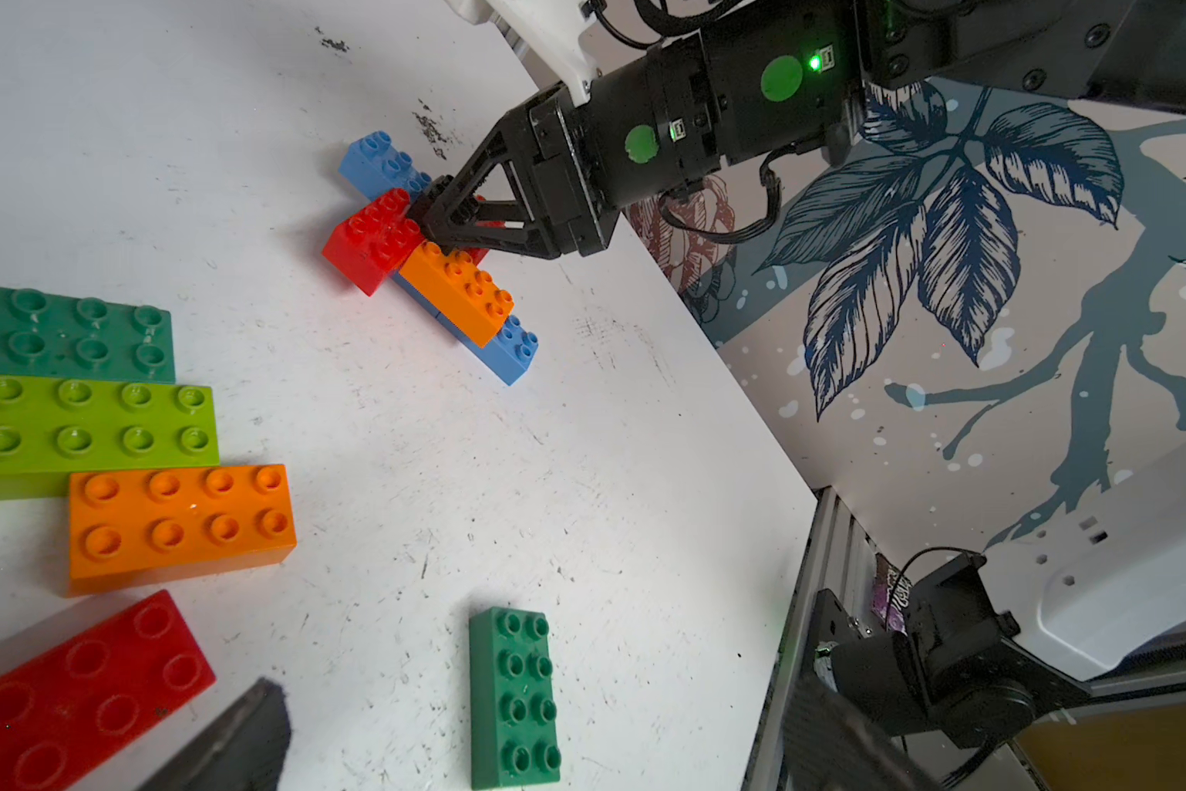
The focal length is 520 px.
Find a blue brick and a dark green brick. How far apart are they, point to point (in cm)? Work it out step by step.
Blue brick: at (376, 168), depth ≈ 31.2 cm
Dark green brick: at (515, 737), depth ≈ 21.2 cm
Gap across the image ≈ 27.4 cm
Depth gap = 31.2 - 21.2 = 10.0 cm
Distance = sqrt(gap across the image^2 + depth gap^2) = sqrt(27.4^2 + 10.0^2) = 29.2 cm
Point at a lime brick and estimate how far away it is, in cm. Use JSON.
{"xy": [47, 428], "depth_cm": 16.0}
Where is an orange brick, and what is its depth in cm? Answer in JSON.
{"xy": [160, 525], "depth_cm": 16.5}
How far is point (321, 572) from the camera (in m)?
0.212
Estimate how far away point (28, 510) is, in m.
0.163
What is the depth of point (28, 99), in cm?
22.7
